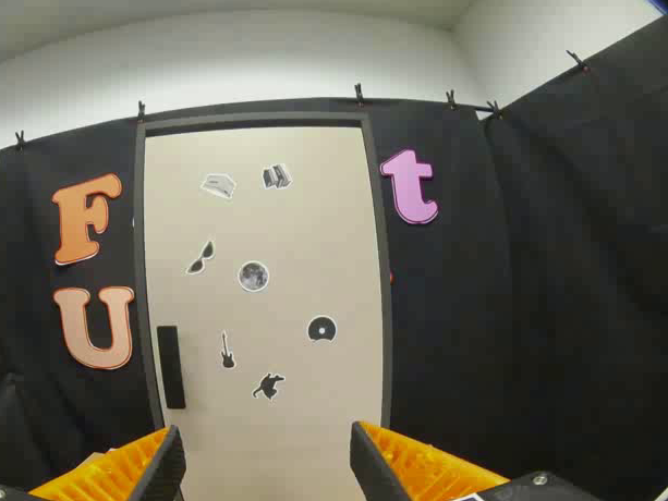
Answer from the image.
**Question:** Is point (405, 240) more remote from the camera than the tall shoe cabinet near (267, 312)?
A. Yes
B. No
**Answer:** A. Yes

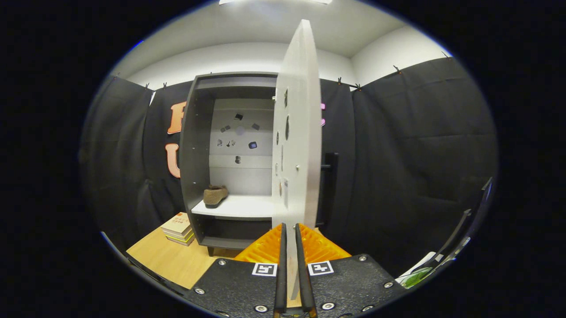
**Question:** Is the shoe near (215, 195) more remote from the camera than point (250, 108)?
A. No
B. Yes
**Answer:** A. No

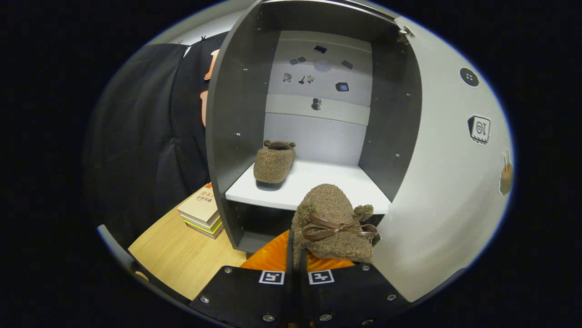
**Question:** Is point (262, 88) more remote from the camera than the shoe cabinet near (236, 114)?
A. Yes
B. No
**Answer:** A. Yes

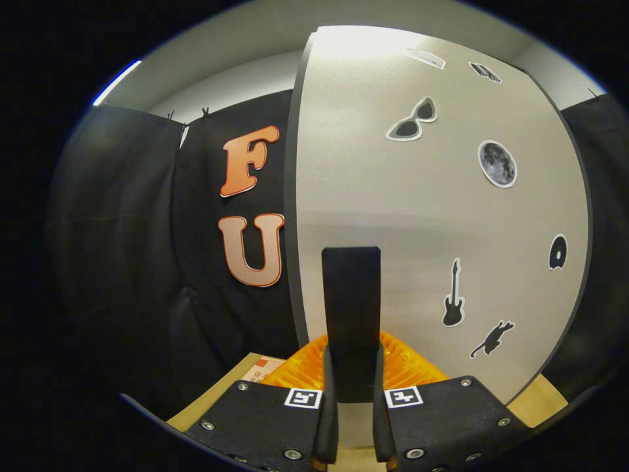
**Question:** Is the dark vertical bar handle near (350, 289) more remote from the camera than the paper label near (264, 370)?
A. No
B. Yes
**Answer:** A. No

